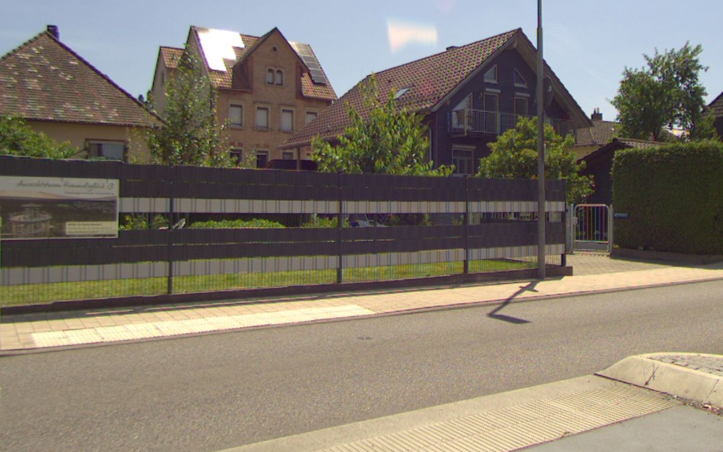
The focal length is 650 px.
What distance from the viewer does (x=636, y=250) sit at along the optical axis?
54.2 feet

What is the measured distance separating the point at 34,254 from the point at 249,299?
2555mm

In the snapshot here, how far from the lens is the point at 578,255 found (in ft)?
51.5

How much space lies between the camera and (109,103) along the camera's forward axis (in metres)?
29.6

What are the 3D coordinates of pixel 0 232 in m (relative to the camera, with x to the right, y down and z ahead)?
(-4.08, 0.06, 7.70)

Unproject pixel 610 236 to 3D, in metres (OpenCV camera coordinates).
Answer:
(6.76, 0.28, 17.17)

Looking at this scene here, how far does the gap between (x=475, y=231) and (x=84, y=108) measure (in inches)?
899

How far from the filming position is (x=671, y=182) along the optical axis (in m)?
15.5

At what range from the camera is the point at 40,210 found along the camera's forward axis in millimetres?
7877

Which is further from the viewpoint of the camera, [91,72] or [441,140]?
[91,72]

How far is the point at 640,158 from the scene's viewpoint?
16381mm

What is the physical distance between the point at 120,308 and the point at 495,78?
2470 cm

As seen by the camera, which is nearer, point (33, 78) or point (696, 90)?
point (696, 90)

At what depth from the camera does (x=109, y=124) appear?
2936cm

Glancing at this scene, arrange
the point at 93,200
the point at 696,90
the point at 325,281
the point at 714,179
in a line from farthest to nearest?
the point at 696,90 → the point at 714,179 → the point at 325,281 → the point at 93,200

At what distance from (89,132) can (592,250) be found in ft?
72.4

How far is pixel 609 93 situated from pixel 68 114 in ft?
79.5

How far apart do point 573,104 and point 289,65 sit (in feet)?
80.7

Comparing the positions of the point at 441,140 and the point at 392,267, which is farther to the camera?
the point at 441,140

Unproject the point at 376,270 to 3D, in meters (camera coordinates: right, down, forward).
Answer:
(0.27, 0.70, 10.69)

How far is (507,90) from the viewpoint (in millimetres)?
30104

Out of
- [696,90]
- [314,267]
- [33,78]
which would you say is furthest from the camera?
[33,78]

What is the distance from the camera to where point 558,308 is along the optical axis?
8.52 m
